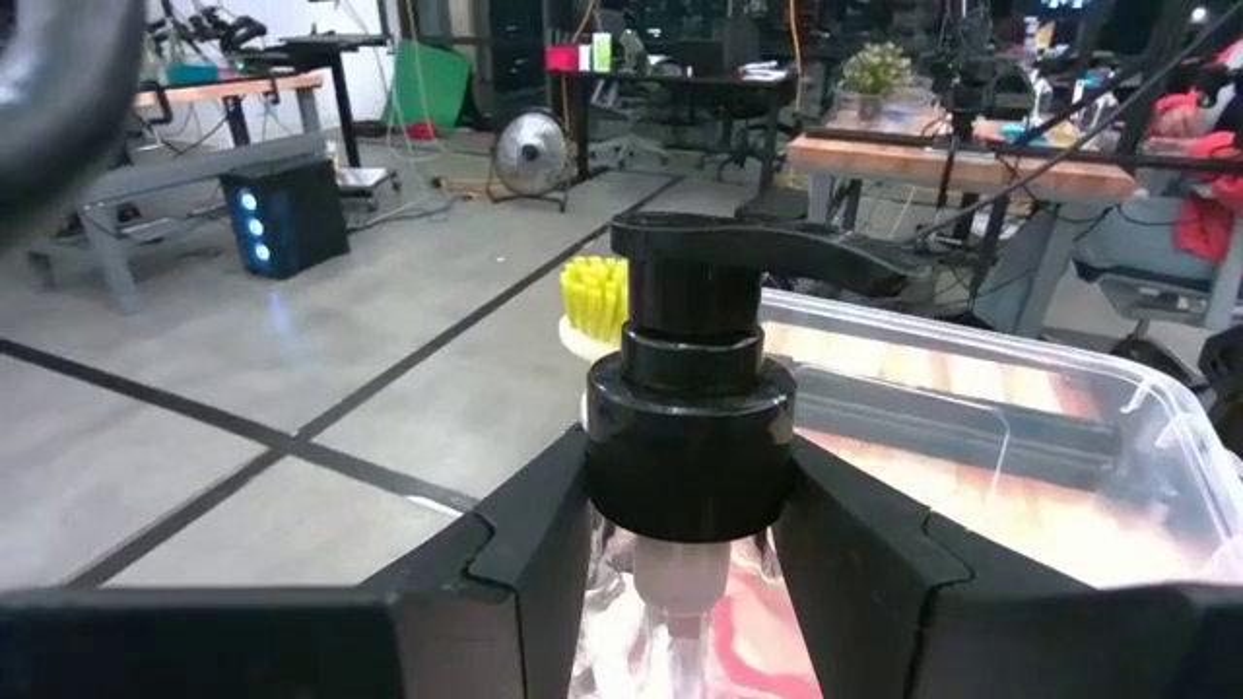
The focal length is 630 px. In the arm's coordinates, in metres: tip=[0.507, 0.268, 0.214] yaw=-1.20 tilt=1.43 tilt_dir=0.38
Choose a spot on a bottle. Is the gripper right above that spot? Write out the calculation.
Bottle: at (684, 484)
Going straight down, the gripper lands at: (683, 465)
Error right in the picture ≈ -0.002 m
Error up in the picture ≈ -0.021 m
Picture right, in the arm's axes = (cos(yaw), sin(yaw)) = (cos(-1.20), sin(-1.20)) = (0.362, -0.932)
Picture up, in the arm's axes = (-sin(yaw), cos(yaw)) = (0.932, 0.362)
Move = error right · picture right + error up · picture up = -0.002 · (0.362, -0.932) + (-0.021) · (0.932, 0.362) = (-0.020, -0.006) m
Goal = tip + move = (0.507, 0.268) + (-0.020, -0.006) = (0.487, 0.262) m
Distance to move = √((-0.020)² + (-0.006)²) = 0.021 m
Lined up (within 0.02 m)? 0.021 ≥ 0.02, so no
